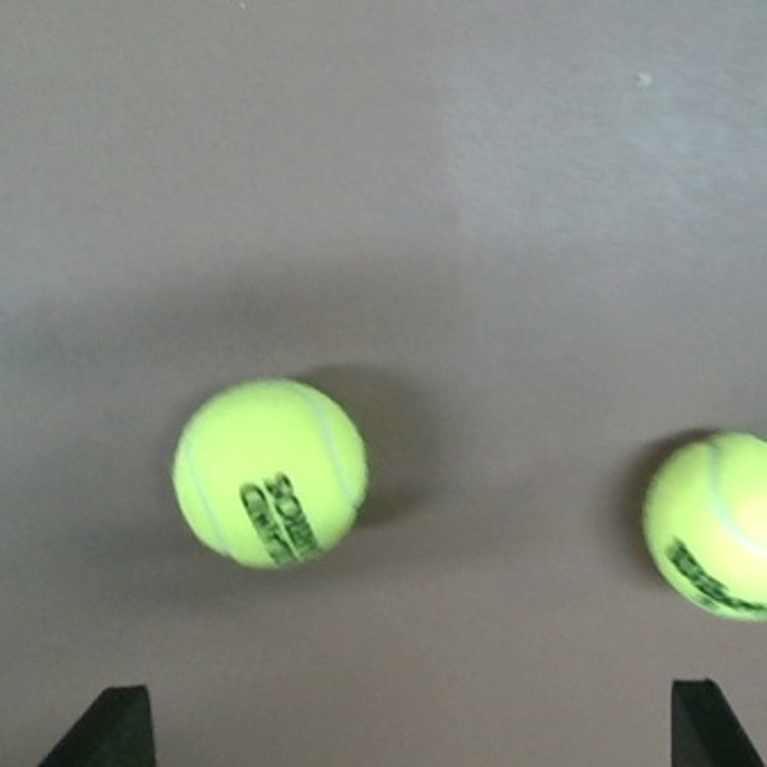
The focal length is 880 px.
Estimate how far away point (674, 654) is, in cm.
36.9
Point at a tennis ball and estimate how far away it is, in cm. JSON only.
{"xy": [271, 456], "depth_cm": 29.2}
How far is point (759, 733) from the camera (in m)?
0.38
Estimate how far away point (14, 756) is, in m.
0.38
